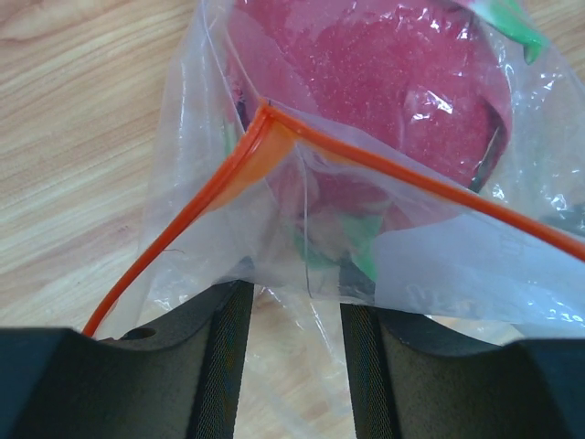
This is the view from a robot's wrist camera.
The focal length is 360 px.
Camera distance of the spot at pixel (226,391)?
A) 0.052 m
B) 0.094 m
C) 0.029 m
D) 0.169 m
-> B
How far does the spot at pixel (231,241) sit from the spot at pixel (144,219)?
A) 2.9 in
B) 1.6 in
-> B
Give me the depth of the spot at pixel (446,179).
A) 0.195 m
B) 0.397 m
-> A
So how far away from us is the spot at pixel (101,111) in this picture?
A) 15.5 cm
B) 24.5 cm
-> A
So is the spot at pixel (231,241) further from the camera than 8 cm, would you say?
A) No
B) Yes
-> B
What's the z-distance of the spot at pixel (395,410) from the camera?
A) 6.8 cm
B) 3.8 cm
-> A
